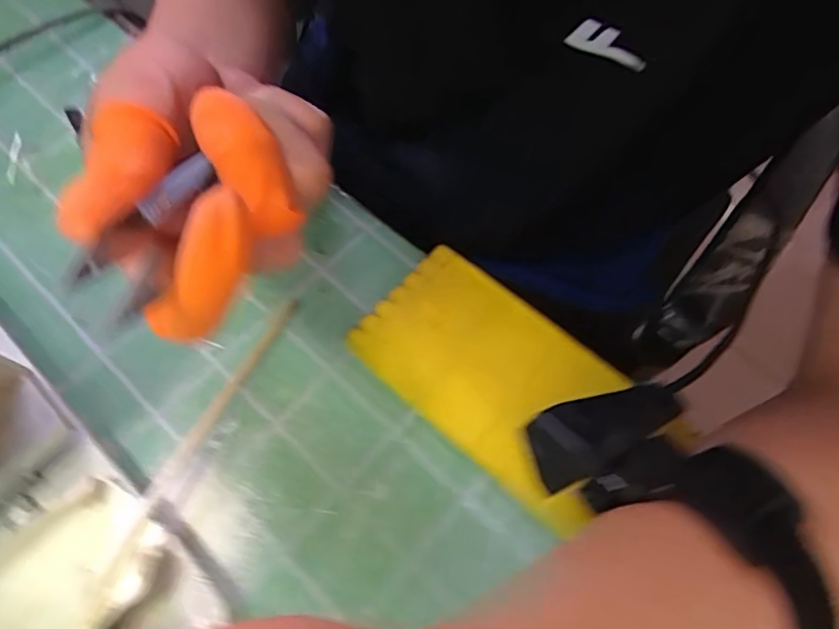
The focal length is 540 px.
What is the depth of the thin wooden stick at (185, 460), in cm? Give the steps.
Edges: (289, 301), (95, 593)
Physical size ≈ 16.9 cm
Apparent size = √((289 - 95)² + (593 - 301)²) = 351 px
Depth = focal length × physical size / apparent size = 540 × 16.9 / 351 = 26.0 cm
